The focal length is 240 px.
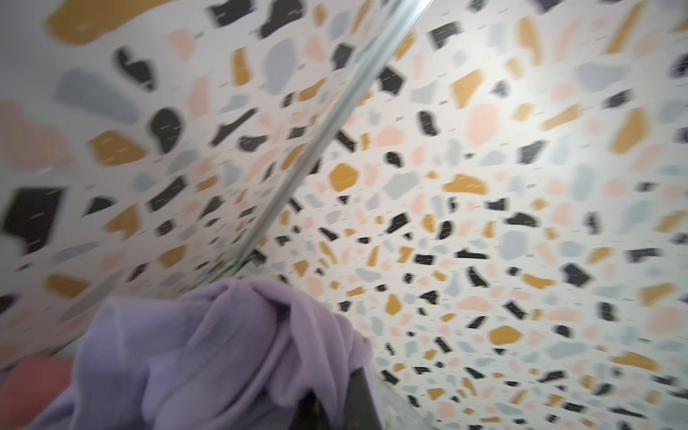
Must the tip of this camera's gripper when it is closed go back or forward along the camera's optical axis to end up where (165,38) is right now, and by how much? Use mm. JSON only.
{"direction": "forward", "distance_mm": 53}

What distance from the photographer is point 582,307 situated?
481 mm

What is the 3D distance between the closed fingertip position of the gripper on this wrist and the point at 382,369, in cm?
69.8

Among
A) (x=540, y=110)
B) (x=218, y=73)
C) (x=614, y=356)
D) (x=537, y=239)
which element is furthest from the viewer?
(x=614, y=356)

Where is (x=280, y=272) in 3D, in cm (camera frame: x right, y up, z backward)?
(-16.2, -12.2, -66.1)

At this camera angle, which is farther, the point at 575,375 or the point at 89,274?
the point at 575,375

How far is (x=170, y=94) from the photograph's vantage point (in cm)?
17.4

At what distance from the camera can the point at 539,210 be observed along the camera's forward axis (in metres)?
0.440

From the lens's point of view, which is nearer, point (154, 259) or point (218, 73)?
point (218, 73)

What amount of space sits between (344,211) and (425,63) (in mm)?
296

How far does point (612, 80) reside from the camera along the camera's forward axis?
0.351 metres

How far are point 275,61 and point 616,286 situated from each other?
67.2cm

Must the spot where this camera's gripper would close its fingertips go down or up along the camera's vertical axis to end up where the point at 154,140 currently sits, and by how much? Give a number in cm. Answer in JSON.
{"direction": "up", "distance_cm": 11.3}

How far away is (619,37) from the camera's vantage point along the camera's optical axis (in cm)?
33.3

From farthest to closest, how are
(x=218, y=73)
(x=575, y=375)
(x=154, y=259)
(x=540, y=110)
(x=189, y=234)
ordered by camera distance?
(x=575, y=375)
(x=540, y=110)
(x=189, y=234)
(x=154, y=259)
(x=218, y=73)

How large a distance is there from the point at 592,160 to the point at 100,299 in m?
0.720

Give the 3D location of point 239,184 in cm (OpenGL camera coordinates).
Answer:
(-15.4, 5.8, -36.9)

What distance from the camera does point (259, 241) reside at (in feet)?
2.102

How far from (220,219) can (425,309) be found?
48.8 cm

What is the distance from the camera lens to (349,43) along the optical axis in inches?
12.93

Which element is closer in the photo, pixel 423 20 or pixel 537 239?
pixel 423 20

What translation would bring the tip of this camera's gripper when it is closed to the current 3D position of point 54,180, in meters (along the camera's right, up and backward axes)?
(-0.177, 0.077, -0.056)

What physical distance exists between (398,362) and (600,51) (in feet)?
2.307

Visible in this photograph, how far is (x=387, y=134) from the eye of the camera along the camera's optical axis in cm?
45.7

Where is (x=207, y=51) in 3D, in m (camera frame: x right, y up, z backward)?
(-0.096, 0.118, -0.175)

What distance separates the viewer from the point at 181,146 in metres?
0.217

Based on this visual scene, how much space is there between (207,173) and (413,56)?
366mm
